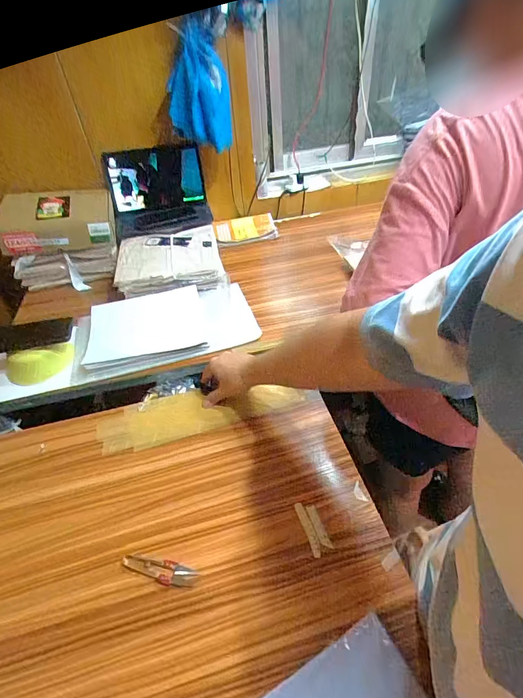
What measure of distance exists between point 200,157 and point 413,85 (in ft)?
2.67

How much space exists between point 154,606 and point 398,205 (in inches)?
23.40

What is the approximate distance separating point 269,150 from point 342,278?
1.628ft

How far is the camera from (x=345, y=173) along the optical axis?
1262 mm

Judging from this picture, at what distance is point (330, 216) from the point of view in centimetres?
123.3

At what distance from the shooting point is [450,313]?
0.854 ft

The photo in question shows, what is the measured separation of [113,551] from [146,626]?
0.344 feet

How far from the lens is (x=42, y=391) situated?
0.74m

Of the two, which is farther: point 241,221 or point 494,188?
point 241,221

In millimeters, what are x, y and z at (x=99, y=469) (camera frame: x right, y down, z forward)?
(-266, 197, 624)

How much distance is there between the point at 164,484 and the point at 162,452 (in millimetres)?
60

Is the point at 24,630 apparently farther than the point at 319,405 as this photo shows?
No

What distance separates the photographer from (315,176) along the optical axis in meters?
1.23

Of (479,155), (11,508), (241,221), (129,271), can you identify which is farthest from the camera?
(241,221)

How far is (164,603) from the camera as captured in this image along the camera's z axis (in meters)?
0.48

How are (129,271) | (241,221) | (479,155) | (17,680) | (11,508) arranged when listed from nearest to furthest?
(479,155) → (17,680) → (11,508) → (129,271) → (241,221)

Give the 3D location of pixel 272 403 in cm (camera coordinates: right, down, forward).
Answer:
(2.0, 10.0, 69.5)

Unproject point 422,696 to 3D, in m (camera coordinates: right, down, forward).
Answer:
(0.160, 0.344, 0.378)

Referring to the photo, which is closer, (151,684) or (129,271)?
(151,684)

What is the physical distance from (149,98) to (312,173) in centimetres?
54.9

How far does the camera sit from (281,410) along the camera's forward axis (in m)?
0.69

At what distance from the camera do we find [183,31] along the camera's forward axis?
0.82 m

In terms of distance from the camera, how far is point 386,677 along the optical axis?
0.38 m
